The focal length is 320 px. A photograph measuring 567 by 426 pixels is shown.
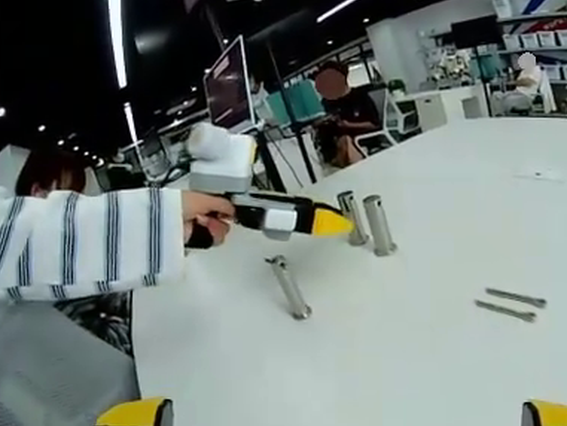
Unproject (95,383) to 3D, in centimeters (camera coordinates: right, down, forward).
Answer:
(-21.1, 16.7, 25.9)

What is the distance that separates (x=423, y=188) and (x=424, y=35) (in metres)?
5.96

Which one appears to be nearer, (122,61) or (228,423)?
(228,423)

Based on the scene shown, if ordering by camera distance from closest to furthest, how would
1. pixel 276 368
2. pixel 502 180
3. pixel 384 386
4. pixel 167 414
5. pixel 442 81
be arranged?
1. pixel 167 414
2. pixel 384 386
3. pixel 276 368
4. pixel 502 180
5. pixel 442 81

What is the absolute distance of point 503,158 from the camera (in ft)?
1.59

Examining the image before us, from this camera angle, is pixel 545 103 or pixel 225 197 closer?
pixel 225 197

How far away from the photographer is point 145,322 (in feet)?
1.34

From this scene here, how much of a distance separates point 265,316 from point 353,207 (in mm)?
161

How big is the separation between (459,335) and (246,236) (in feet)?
1.44

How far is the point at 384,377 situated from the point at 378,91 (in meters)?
2.61

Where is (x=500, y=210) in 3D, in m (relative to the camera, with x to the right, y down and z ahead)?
(0.259, -0.012, 0.317)

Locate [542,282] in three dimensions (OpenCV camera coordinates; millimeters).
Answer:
(208, 48, 188)

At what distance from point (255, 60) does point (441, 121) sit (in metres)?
2.18

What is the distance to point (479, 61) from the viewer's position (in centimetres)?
306.3

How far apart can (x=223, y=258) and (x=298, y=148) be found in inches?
70.22

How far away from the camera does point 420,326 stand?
0.688 ft

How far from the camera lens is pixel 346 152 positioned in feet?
7.88

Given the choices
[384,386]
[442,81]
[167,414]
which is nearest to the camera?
[167,414]

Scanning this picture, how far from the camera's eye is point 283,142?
2217mm

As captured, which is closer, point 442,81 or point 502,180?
point 502,180

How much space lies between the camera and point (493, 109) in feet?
10.86

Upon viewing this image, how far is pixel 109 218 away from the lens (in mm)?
299

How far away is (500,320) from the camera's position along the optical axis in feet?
0.58
